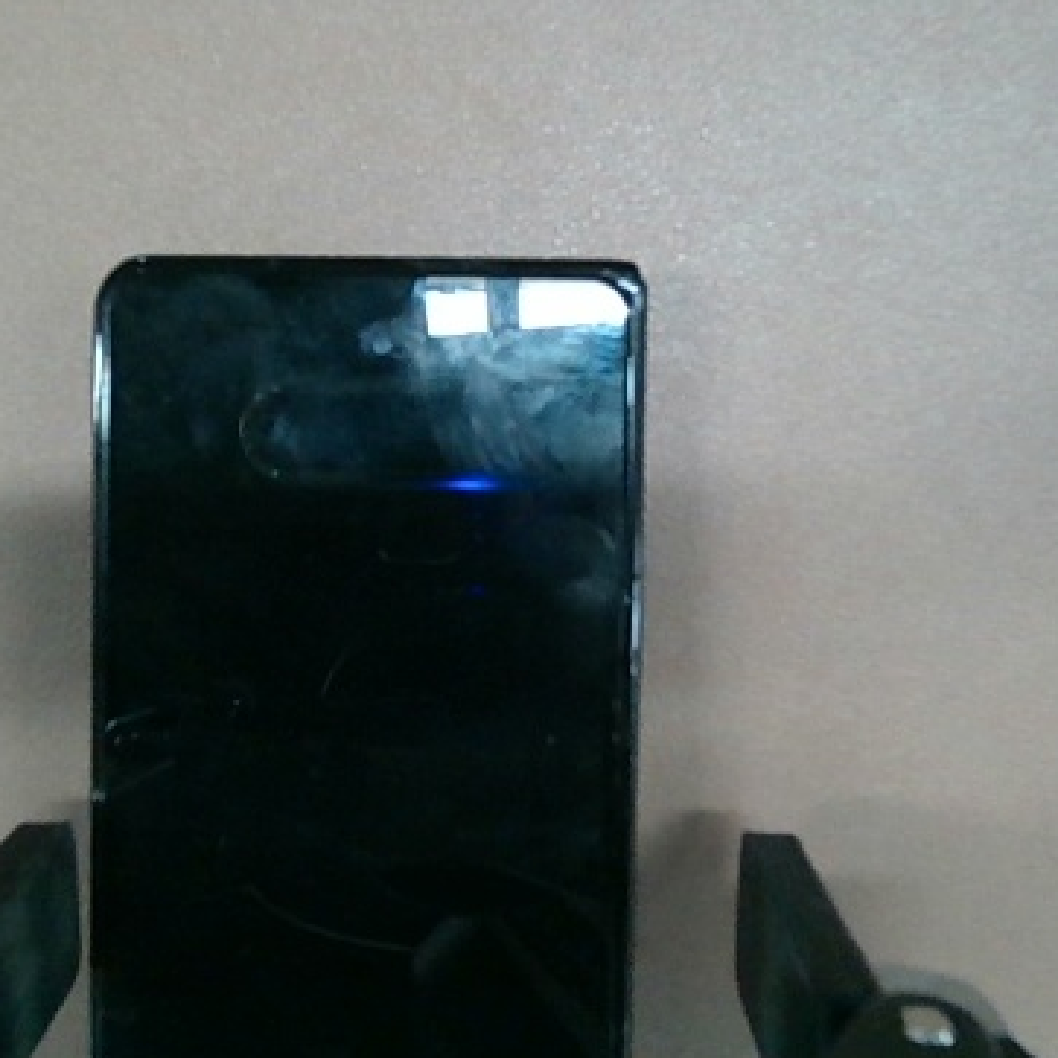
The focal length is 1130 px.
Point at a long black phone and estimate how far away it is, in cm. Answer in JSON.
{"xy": [371, 464], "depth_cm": 13.7}
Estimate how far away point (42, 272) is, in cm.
15.5
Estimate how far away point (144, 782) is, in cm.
13.8
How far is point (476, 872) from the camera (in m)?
0.138
